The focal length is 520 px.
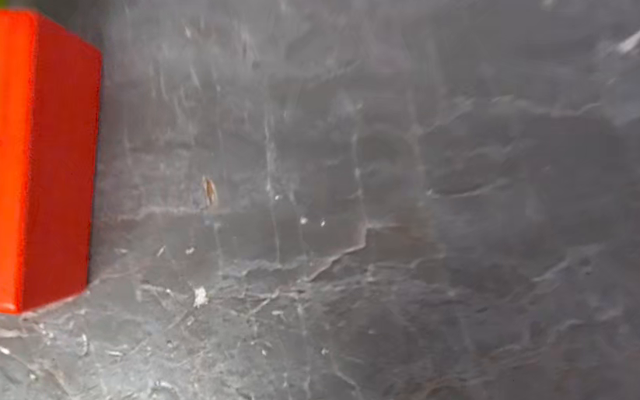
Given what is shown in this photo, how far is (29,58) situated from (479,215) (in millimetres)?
105

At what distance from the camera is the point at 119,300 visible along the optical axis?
133 mm

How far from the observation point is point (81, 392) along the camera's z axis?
133 millimetres

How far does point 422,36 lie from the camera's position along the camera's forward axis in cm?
13.0

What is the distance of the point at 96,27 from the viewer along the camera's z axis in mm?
135

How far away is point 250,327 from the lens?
0.13 metres

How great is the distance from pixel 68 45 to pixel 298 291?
0.252ft

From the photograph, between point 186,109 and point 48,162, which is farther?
point 186,109

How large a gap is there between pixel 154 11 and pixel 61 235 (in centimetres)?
5.8

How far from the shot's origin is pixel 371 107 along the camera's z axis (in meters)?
0.13

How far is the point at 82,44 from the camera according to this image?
0.12 meters

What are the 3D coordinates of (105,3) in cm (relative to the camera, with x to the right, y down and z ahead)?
(-5.7, -4.8, 13.5)

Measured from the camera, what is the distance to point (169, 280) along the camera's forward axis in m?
0.13

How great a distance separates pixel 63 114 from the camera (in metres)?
0.12

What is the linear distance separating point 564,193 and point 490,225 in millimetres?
18

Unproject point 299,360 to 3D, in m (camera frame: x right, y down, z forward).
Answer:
(-0.006, 0.038, 0.130)

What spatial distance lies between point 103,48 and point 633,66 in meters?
0.13

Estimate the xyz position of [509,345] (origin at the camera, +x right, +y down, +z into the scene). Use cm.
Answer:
(4.4, 3.2, 12.7)

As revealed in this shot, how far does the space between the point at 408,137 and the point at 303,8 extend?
0.04 m
